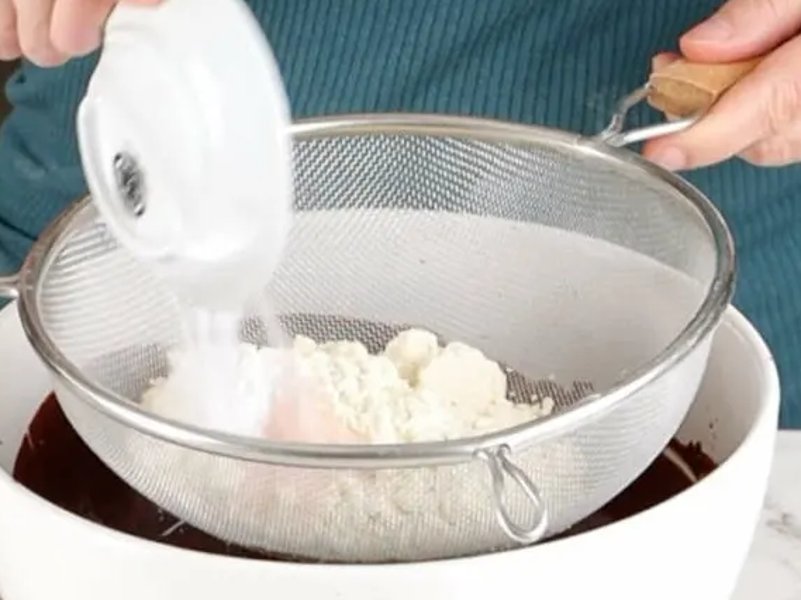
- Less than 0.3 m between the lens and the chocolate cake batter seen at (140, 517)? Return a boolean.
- False
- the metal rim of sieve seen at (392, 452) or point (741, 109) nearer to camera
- Of the metal rim of sieve seen at (392, 452) and point (741, 109), the camera is closer to the metal rim of sieve seen at (392, 452).
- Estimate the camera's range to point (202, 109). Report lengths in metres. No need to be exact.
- Along the camera's viewing axis, point (202, 109) is 0.76 m out.
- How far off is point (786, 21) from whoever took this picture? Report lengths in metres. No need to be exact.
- Point (786, 21) has a depth from the camera of 0.90 m.
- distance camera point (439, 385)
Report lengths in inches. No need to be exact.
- Point (439, 385) is at a depth of 33 in.
